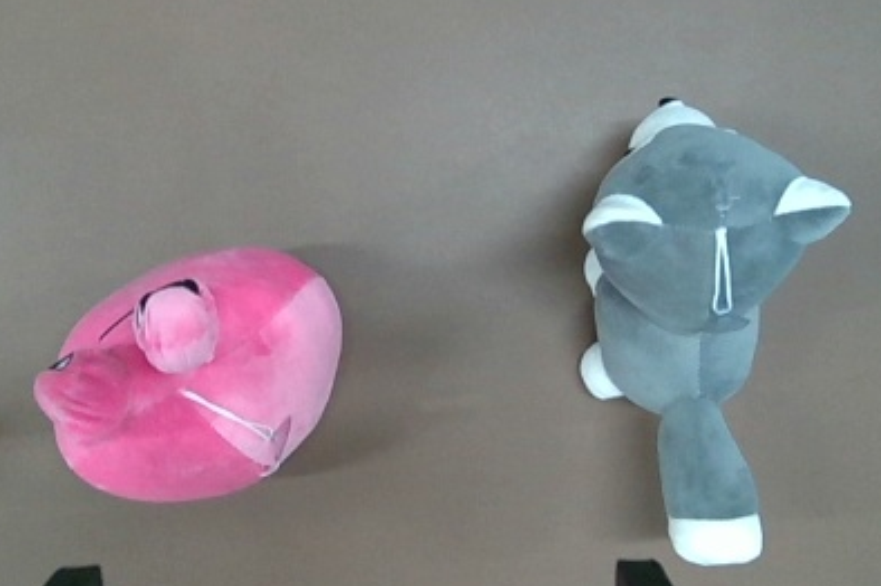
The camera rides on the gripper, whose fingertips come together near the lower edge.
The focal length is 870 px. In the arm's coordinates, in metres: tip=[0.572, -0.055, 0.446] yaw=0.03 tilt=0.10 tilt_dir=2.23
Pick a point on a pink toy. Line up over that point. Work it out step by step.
Pink toy: at (193, 381)
Going straight down, the gripper lands at: (435, 323)
Error right in the image ≈ -0.125 m
Error up in the image ≈ -0.013 m
Image right, in the arm's axes = (cos(yaw), sin(yaw)) = (cos(0.03), sin(0.03)) = (1.000, 0.030)
Image up, in the arm's axes = (-sin(yaw), cos(yaw)) = (-0.030, 1.000)
Move = error right · image right + error up · image up = -0.125 · (1.000, 0.030) + (-0.013) · (-0.030, 1.000) = (-0.125, -0.017) m
Goal = tip + move = (0.572, -0.055) + (-0.125, -0.017) = (0.447, -0.072) m
Length of the move = √((-0.125)² + (-0.017)²) = 0.126 m
Lined up already (within 0.02 m)? 0.126 ≥ 0.02, so no
